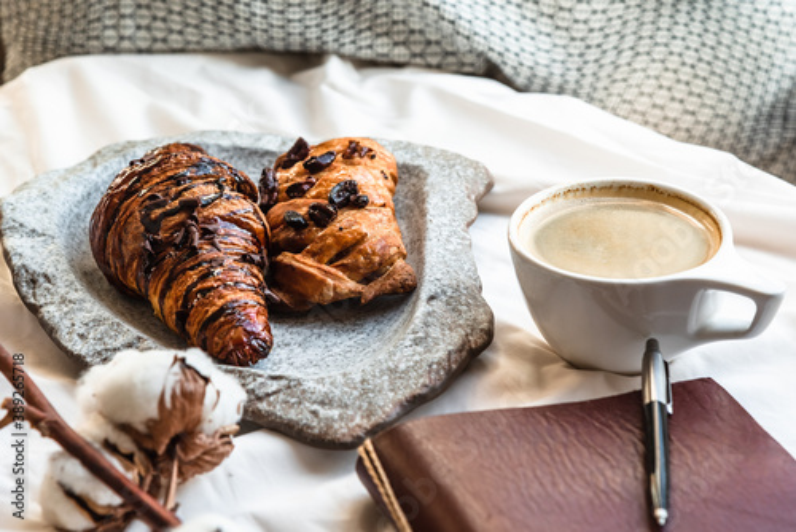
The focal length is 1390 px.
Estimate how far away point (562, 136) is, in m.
0.88
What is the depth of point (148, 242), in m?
0.68
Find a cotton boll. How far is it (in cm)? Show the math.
Pixel: (128, 386)
Endpoints: (83, 408), (172, 362)
Apparent size = √((172 - 83)² + (408 - 362)²) = 100 px
Real size ≈ 3.8 cm
Distance from the camera = focal length × real size / apparent size = 1390 × 3.8 / 100 = 52.8 cm
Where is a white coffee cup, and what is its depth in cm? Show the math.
Pixel: (632, 271)
Endpoints: (511, 246), (779, 303)
Apparent size = √((779 - 511)² + (303 - 246)²) = 274 px
Real size ≈ 12.5 cm
Distance from the camera = focal length × real size / apparent size = 1390 × 12.5 / 274 = 63.4 cm
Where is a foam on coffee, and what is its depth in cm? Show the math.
Pixel: (620, 233)
Endpoints: (521, 228), (720, 236)
Apparent size = √((720 - 521)² + (236 - 228)²) = 199 px
Real size ≈ 9.4 cm
Distance from the camera = focal length × real size / apparent size = 1390 × 9.4 / 199 = 65.7 cm
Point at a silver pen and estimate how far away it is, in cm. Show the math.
Pixel: (656, 427)
Endpoints: (653, 338), (661, 526)
Apparent size = √((661 - 653)² + (526 - 338)²) = 188 px
Real size ≈ 8.0 cm
Distance from the camera = focal length × real size / apparent size = 1390 × 8.0 / 188 = 59.1 cm
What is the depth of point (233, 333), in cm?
63.9
